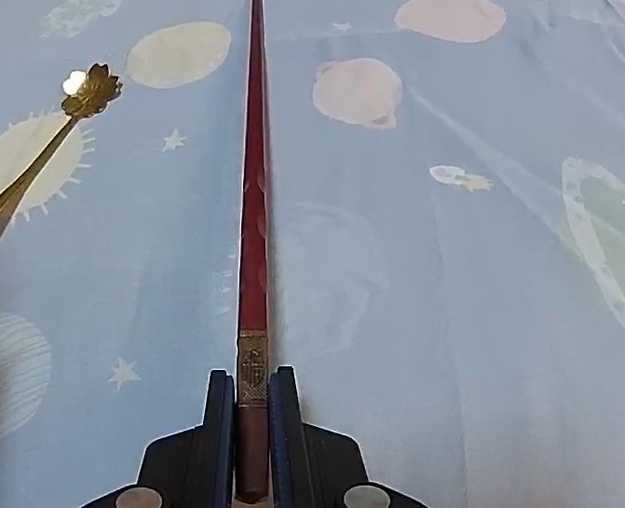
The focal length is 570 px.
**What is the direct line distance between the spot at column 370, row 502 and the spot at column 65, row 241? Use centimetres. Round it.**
~15 centimetres

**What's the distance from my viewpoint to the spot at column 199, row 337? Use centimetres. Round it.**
~16 centimetres

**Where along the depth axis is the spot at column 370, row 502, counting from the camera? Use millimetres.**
~76 millimetres

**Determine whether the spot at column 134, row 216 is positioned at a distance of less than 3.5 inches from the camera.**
No

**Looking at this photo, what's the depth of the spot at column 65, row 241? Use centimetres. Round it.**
~19 centimetres

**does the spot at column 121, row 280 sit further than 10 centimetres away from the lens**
Yes

